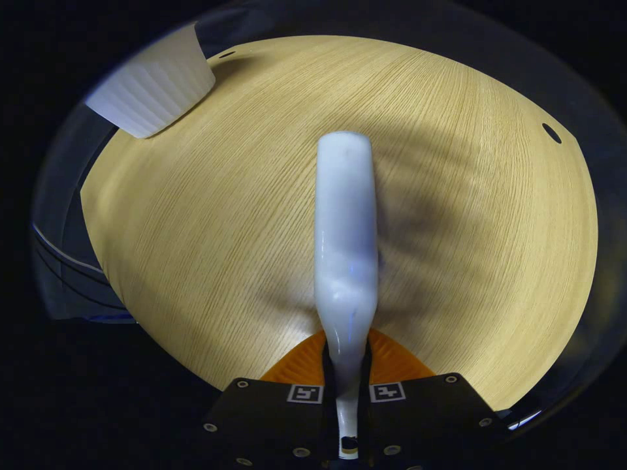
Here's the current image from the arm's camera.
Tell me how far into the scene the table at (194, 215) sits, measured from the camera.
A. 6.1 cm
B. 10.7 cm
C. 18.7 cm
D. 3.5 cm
C
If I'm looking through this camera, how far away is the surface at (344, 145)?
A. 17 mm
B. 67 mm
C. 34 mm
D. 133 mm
D
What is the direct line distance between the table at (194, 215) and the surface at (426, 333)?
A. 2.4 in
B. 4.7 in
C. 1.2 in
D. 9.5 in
D
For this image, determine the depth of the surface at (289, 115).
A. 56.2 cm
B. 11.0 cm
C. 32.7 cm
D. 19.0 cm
D
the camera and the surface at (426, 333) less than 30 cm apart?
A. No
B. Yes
B
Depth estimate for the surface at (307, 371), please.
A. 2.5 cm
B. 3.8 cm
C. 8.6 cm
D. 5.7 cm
C
